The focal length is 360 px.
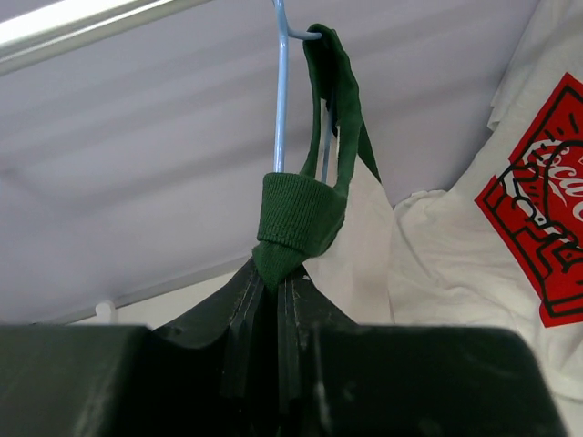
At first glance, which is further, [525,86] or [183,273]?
[183,273]

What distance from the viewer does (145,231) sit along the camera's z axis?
603 millimetres

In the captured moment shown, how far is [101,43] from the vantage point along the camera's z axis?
1.217ft

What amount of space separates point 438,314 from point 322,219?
49.9 centimetres

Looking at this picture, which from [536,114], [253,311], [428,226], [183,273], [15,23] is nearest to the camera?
[253,311]

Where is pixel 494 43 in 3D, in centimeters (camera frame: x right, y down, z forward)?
(28.2, -24.7, 48.0)

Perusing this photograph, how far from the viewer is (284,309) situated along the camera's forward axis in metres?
0.09

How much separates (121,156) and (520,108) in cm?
55.1

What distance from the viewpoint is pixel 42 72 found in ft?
1.25

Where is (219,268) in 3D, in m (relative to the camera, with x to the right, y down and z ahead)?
(-0.135, 0.088, 0.710)

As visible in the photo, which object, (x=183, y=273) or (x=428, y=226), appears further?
(x=183, y=273)

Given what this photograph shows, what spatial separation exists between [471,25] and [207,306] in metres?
0.53

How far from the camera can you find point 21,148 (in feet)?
1.44

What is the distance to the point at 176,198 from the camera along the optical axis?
1.840 feet

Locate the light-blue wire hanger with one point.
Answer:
(281, 100)

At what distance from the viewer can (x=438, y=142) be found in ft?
1.97

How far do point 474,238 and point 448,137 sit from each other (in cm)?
17.4

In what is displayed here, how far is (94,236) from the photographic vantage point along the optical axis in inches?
23.00
